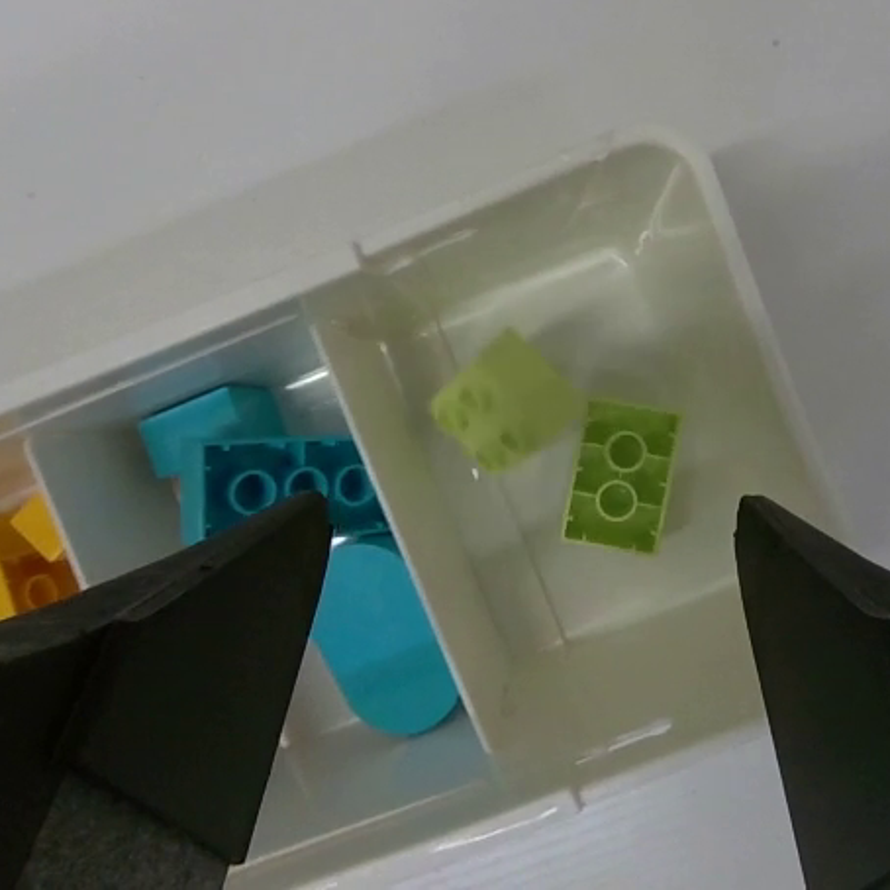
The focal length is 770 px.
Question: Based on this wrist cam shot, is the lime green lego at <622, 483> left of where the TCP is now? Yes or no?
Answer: no

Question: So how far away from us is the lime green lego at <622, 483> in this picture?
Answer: 23.9 centimetres

